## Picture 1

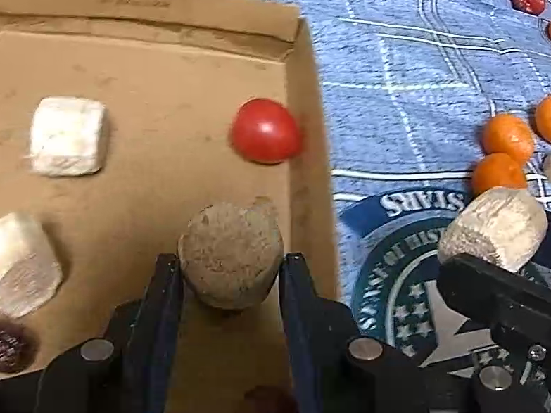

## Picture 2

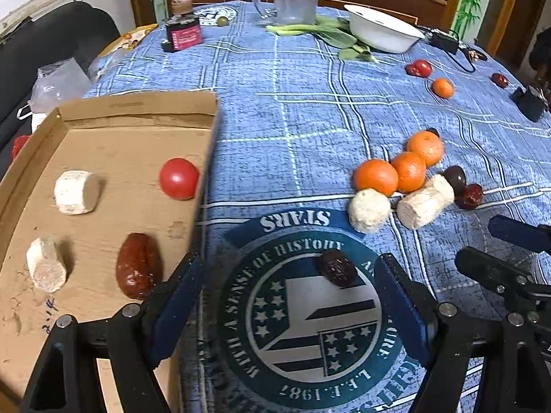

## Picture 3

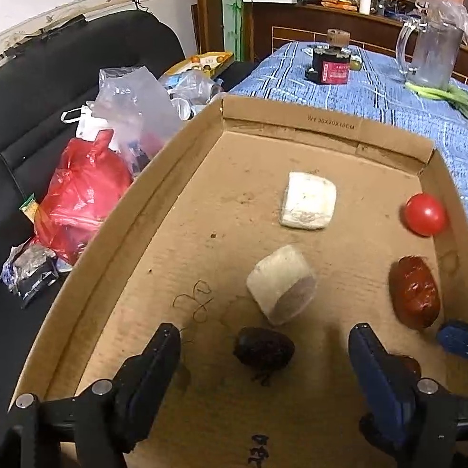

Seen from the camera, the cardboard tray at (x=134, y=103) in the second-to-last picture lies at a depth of 21 cm.
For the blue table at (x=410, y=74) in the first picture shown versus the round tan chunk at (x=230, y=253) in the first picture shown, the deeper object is the blue table.
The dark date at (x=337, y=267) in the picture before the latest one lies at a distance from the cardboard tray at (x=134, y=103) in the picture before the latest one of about 23 cm.
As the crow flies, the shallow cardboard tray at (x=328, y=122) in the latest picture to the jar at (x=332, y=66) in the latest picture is 20 cm.
